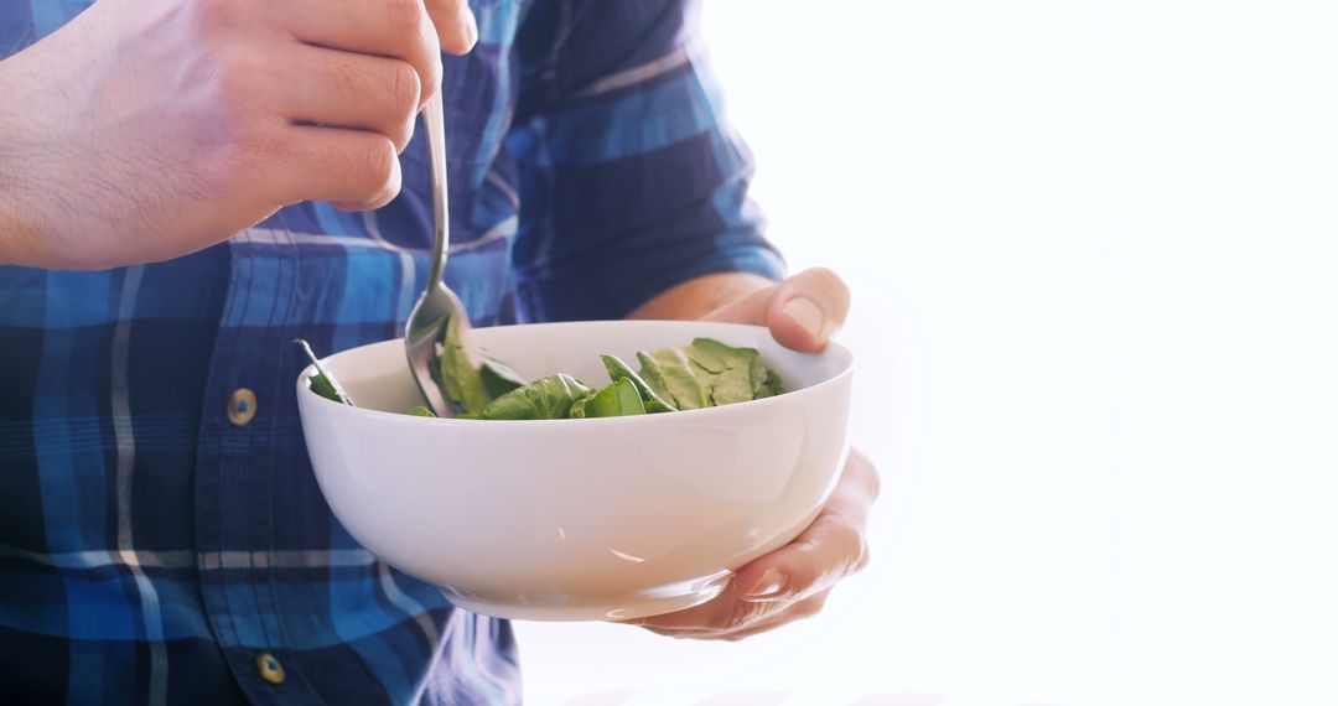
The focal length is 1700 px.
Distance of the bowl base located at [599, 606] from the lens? Approx. 47.7cm
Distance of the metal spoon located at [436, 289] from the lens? Approx. 54.9cm
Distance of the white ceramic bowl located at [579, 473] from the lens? Approx. 44.7cm
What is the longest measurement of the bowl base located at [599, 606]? Approx. 7.6cm
